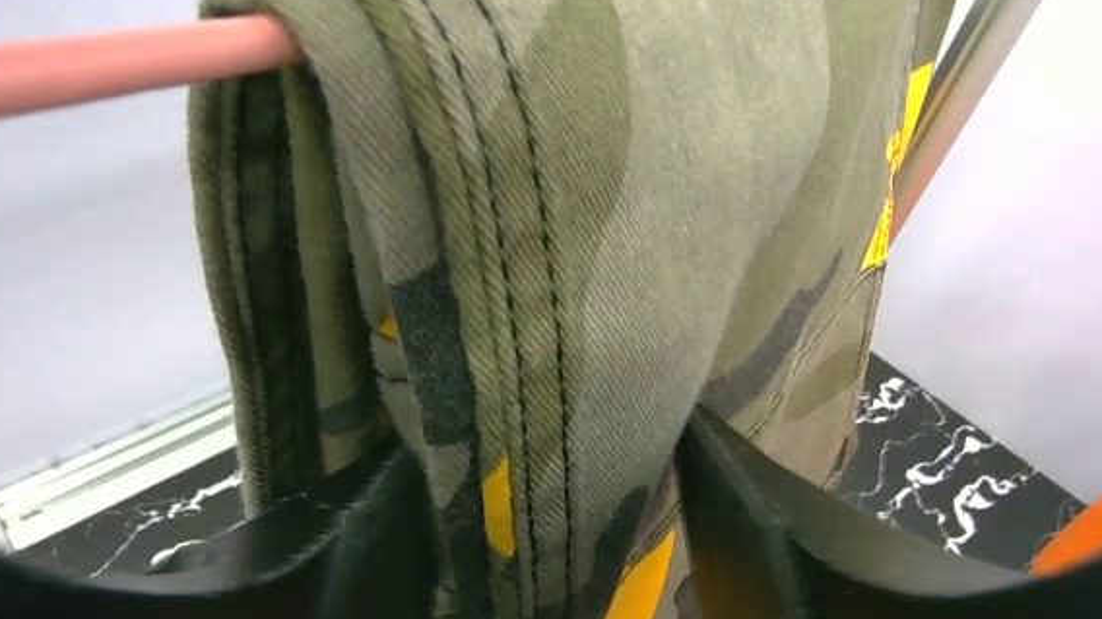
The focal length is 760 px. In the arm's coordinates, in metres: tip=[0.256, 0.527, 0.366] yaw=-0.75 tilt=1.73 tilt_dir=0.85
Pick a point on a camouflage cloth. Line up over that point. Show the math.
Camouflage cloth: pixel (555, 198)
Spot straight below the gripper: (561, 421)
Offset right in the image ≈ -0.009 m
Offset up in the image ≈ -0.025 m (measured in the arm's xy plane; from this camera angle, the point appears above the landing spot)
Image right, in the arm's axes = (cos(yaw), sin(yaw)) = (cos(-0.75), sin(-0.75)) = (0.732, -0.682)
Image up, in the arm's axes = (-sin(yaw), cos(yaw)) = (0.682, 0.732)
Move = offset right × image right + offset up × image up = -0.009 × (0.732, -0.682) + (-0.025) × (0.682, 0.732) = (-0.024, -0.012) m
New position = tip + move = (0.256, 0.527) + (-0.024, -0.012) = (0.232, 0.515) m
Length of the move = √((-0.024)² + (-0.012)²) = 0.027 m
Lined up already (within 0.02 m)? 0.027 ≥ 0.02, so no
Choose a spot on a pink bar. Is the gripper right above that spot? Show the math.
Pink bar: pixel (78, 66)
Spot straight below the gripper: (561, 421)
Offset right in the image ≈ -0.050 m
Offset up in the image ≈ -0.042 m (measured in the arm's xy plane; from this camera angle, the point appears above the landing spot)
Image right, in the arm's axes = (cos(yaw), sin(yaw)) = (cos(-0.75), sin(-0.75)) = (0.732, -0.682)
Image up, in the arm's axes = (-sin(yaw), cos(yaw)) = (0.682, 0.732)
Move = offset right × image right + offset up × image up = -0.050 × (0.732, -0.682) + (-0.042) × (0.682, 0.732) = (-0.065, 0.003) m
New position = tip + move = (0.256, 0.527) + (-0.065, 0.003) = (0.191, 0.530) m
Length of the move = √((-0.065)² + 0.003²) = 0.065 m
Lined up (within 0.02 m)? 0.065 ≥ 0.02, so no
